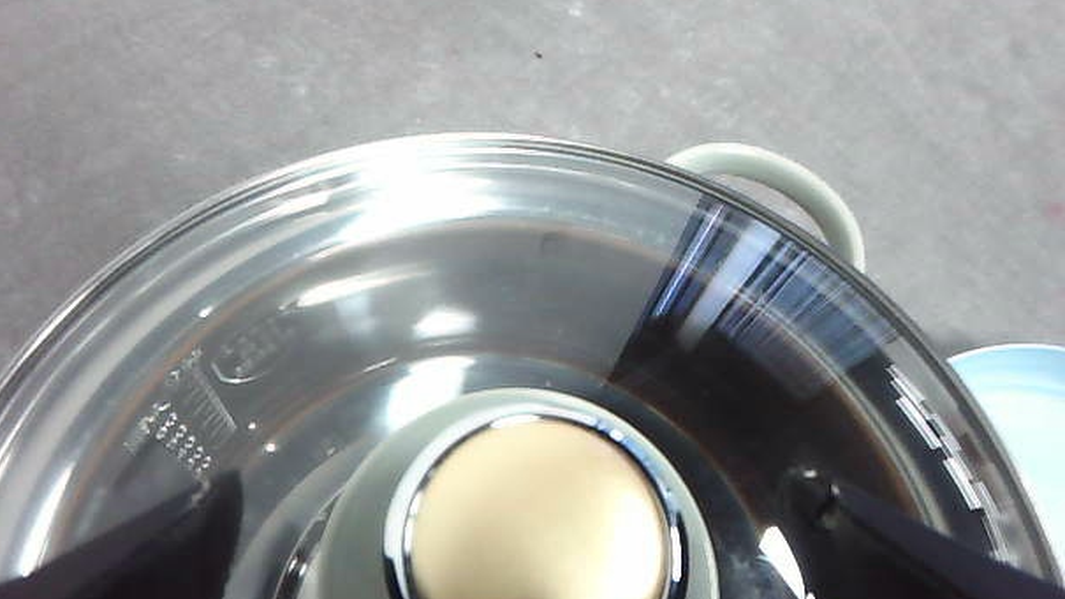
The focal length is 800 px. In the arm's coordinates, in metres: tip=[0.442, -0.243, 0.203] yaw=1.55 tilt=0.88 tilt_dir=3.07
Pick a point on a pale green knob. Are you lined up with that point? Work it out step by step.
Pale green knob: pixel (527, 564)
Going straight down, the gripper lands at: (513, 491)
Gap right in the picture ≈ 0.001 m
Gap up in the picture ≈ -0.014 m
Picture right, in the arm's axes = (cos(yaw), sin(yaw)) = (cos(1.55), sin(1.55)) = (0.021, 1.000)
Picture up, in the arm's axes = (-sin(yaw), cos(yaw)) = (-1.000, 0.021)
Move = gap right × picture right + gap up × picture up = 0.001 × (0.021, 1.000) + (-0.014) × (-1.000, 0.021) = (0.014, 0.001) m
Target = tip + move = (0.442, -0.243) + (0.014, 0.001) = (0.456, -0.242) m
Length of the move = √(0.014² + 0.001²) = 0.014 m
Lined up (within 0.02 m)? 0.014 < 0.02, so yes
